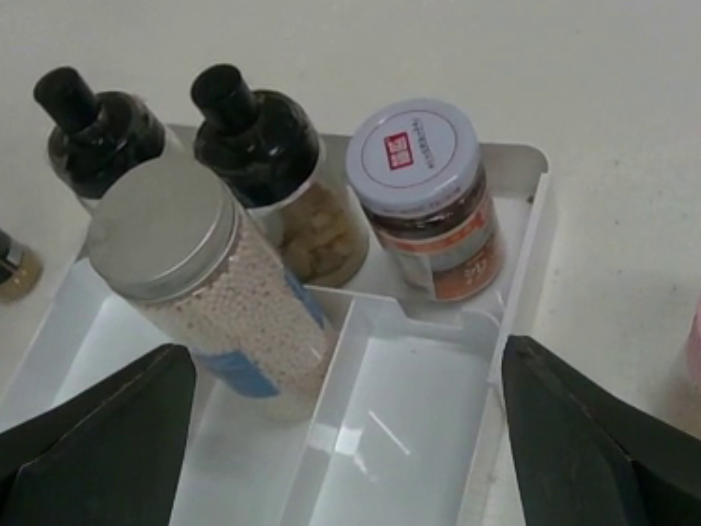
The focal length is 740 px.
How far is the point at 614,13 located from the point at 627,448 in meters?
0.449

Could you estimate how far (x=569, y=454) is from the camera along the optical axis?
0.099 metres

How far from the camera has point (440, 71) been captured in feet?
1.607

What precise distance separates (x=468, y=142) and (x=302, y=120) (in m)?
0.081

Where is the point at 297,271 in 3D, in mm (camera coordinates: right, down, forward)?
(-29, 5, 400)

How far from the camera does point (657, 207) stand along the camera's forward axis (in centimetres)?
38.7

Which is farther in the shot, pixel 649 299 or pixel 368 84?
pixel 368 84

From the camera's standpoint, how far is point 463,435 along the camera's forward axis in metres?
0.350

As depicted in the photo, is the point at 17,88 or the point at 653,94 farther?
the point at 17,88

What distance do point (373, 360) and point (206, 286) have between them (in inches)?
5.38

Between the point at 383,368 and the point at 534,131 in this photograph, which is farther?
the point at 534,131

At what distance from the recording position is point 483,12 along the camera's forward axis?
1.670 ft

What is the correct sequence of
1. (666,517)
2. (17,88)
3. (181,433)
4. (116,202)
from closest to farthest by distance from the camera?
1. (666,517)
2. (181,433)
3. (116,202)
4. (17,88)

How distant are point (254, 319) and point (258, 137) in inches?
3.47

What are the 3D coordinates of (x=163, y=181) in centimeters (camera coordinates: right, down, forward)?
(-7.2, -3.1, 28.3)

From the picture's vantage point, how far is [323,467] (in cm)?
36.1

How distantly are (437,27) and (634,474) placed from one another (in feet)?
1.564

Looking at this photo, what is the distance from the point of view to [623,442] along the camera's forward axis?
3.50 inches

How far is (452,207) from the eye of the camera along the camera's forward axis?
1.071 ft

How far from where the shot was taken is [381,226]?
0.341 metres

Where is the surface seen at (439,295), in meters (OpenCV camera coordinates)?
(0.046, 0.017, 0.381)

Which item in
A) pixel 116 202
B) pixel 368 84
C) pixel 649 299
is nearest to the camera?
pixel 116 202

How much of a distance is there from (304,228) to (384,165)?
0.206 ft
